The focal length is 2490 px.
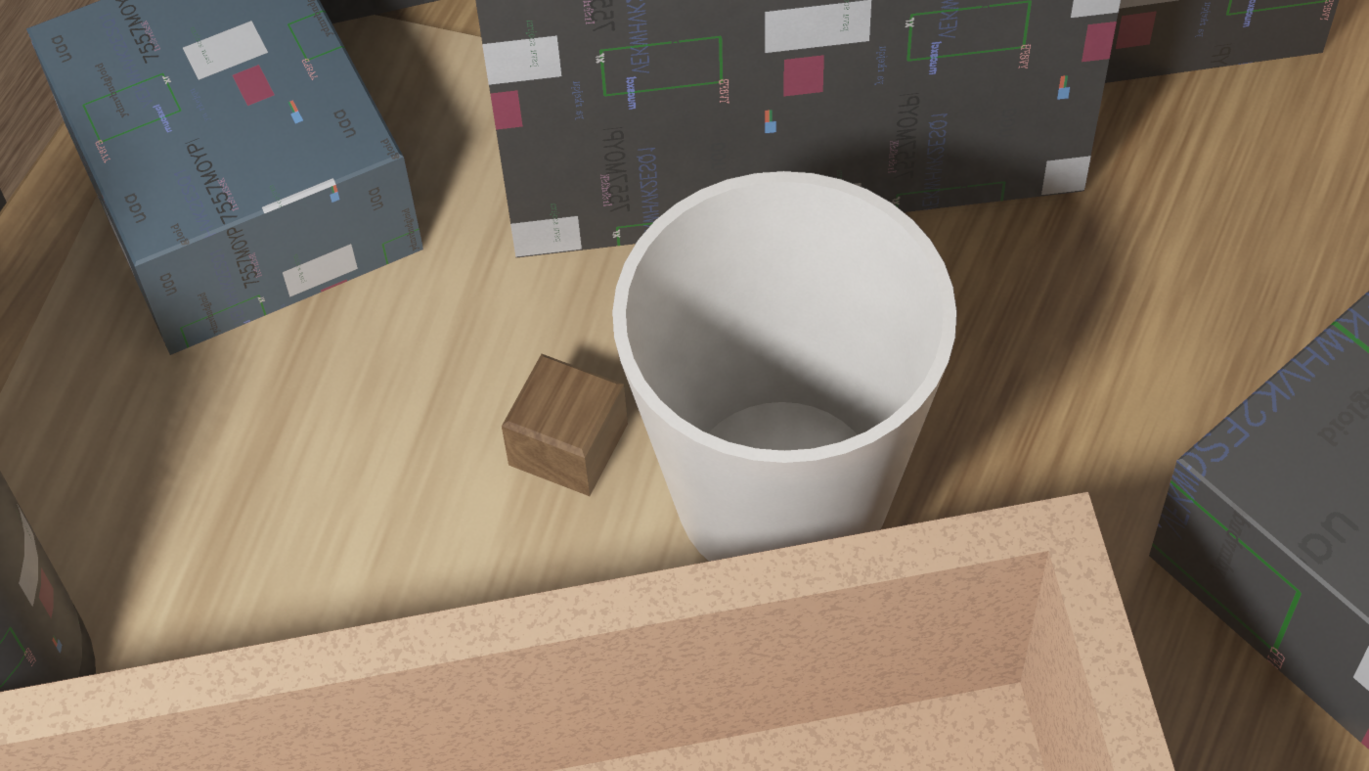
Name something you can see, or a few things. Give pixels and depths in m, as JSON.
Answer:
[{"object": "cube", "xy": [565, 425], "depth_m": 0.630}, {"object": "box", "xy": [228, 154], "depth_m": 0.649}]

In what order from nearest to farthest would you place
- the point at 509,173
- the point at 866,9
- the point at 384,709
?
the point at 384,709
the point at 866,9
the point at 509,173

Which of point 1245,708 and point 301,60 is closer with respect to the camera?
point 1245,708

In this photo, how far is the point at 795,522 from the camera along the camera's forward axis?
1.926ft

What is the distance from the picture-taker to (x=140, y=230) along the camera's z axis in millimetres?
638

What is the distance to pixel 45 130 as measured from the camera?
1.810m

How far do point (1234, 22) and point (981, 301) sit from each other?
0.109m

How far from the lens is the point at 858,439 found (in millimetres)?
552

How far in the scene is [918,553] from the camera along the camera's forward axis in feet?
1.818

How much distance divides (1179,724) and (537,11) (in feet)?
0.767

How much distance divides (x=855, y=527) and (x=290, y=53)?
20.1 centimetres

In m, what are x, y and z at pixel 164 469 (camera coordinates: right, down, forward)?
(-0.137, 0.022, 0.654)

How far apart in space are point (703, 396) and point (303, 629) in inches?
4.62

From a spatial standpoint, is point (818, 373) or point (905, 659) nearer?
point (905, 659)

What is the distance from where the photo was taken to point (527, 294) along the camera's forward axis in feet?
2.225

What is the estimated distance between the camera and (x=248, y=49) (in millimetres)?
667

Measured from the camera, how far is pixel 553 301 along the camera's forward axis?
2.221 feet

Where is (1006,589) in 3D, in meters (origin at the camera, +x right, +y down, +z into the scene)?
(0.073, 0.046, 0.567)
